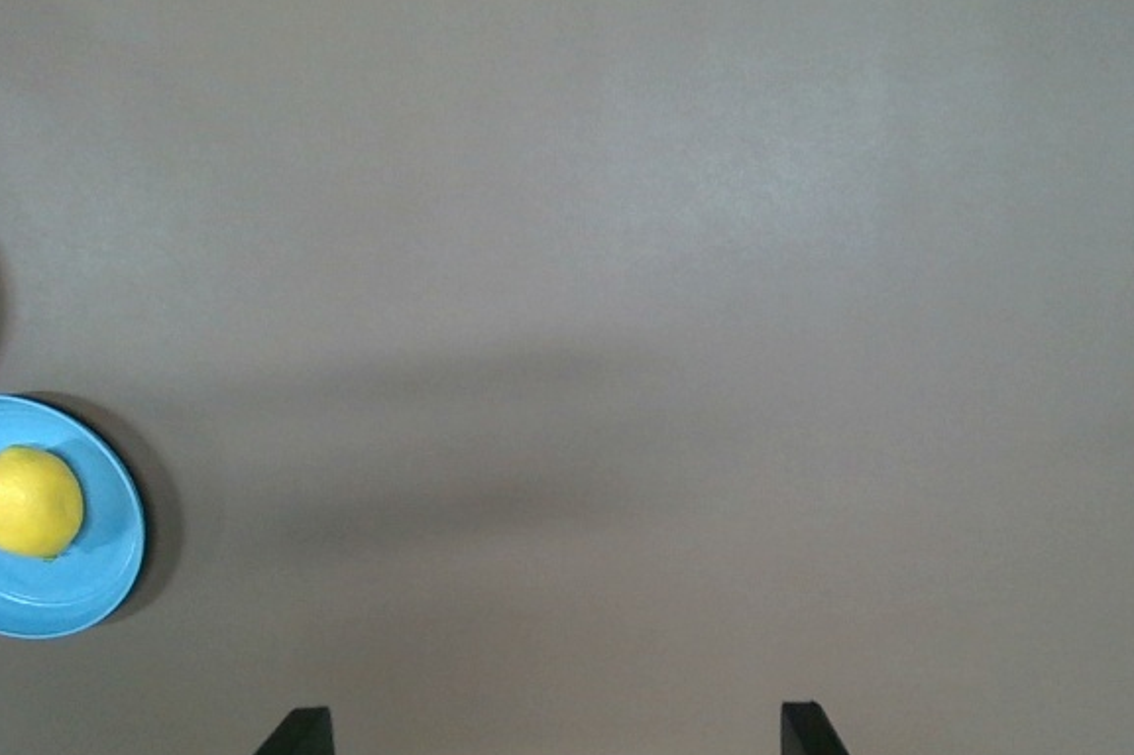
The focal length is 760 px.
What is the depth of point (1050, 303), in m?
0.548
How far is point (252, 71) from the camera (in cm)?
52.3
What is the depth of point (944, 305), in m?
0.550
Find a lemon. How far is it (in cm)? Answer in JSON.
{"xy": [26, 500], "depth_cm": 54.5}
